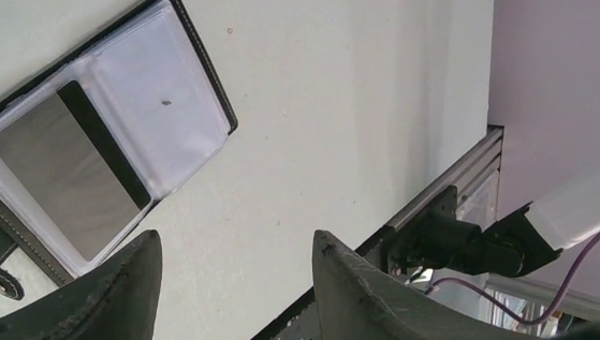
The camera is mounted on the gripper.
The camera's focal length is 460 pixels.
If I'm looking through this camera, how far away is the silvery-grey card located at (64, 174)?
228 mm.
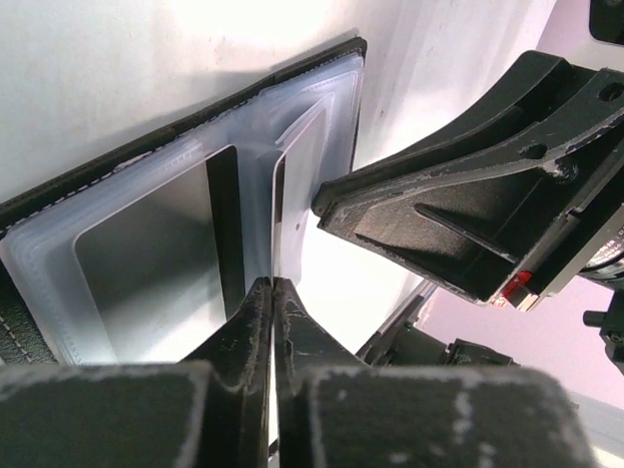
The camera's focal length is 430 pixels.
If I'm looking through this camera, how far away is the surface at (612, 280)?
225 mm.
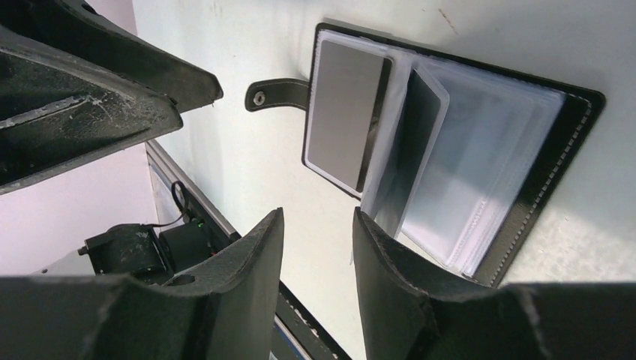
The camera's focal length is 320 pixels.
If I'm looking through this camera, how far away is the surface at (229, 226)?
433 mm.
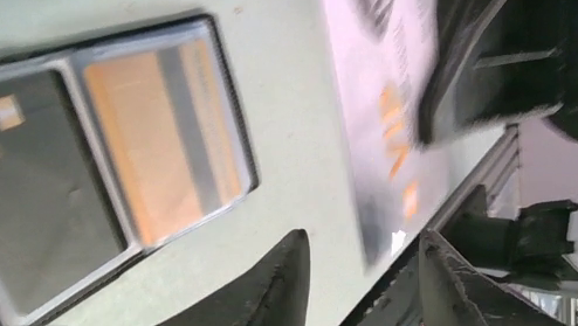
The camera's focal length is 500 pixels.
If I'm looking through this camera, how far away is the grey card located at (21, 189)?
211 mm.
